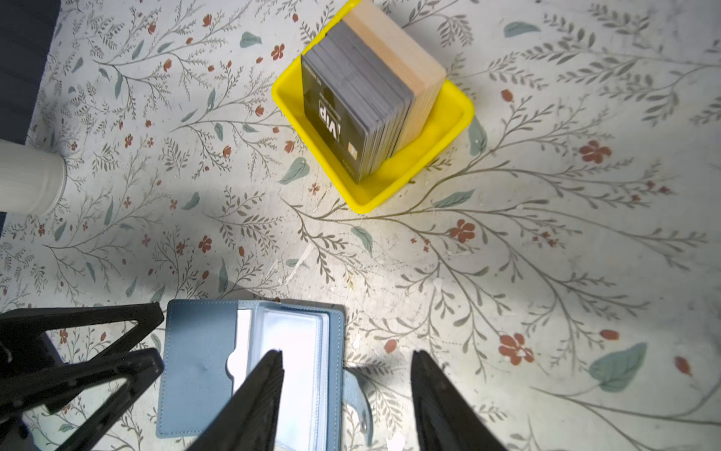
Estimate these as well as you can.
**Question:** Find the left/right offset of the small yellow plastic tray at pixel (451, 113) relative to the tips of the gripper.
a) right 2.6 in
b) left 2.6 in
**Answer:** a)

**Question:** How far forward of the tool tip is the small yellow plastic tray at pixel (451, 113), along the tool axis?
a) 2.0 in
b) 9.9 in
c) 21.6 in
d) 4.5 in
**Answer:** d)

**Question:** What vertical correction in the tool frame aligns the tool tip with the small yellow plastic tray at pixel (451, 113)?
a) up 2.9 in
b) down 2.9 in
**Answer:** a)

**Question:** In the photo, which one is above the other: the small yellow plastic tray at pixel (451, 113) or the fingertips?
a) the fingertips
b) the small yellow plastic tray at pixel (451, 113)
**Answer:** b)

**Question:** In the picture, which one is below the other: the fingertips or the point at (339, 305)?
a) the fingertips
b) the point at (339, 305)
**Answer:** a)

